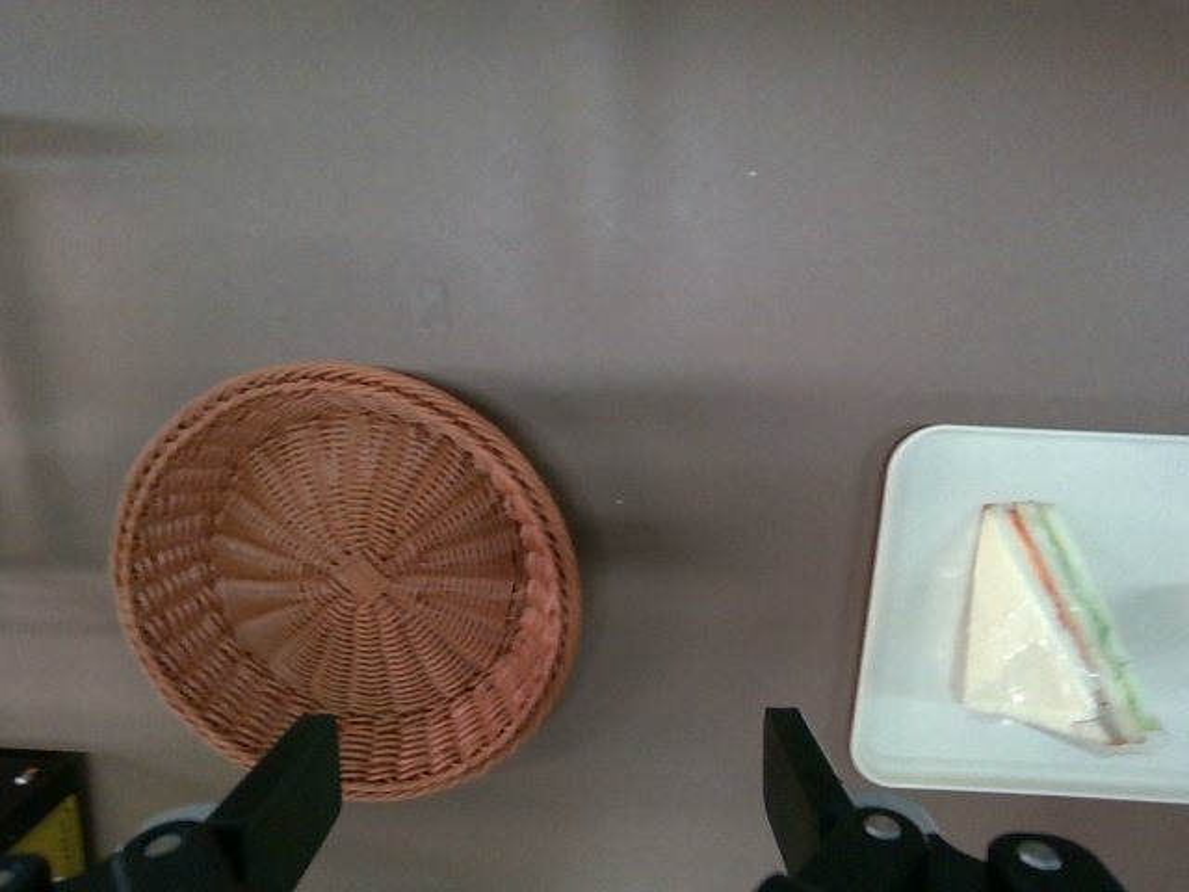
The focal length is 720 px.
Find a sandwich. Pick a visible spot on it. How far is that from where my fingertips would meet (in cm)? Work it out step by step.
Where the fingertips would meet: at (546, 687), depth ≈ 16.3 cm
Sandwich: at (1048, 623), depth ≈ 42.6 cm
Forward = object depth − fingertip depth = 42.6 − 16.3 = 26.3 cm
Right of the fingertips ≈ 27.9 cm
Down from the fingertips ≈ 4.7 cm
Distance = √(forward² + right² + down²) = √(26.3² + 27.9² + 4.7²) = 38.6 cm
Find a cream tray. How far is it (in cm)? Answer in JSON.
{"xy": [911, 614], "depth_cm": 49.6}
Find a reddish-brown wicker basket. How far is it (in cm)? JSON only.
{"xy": [344, 577], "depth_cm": 49.4}
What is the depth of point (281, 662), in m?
0.51
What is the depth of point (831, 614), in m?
0.50
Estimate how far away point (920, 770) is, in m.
0.52
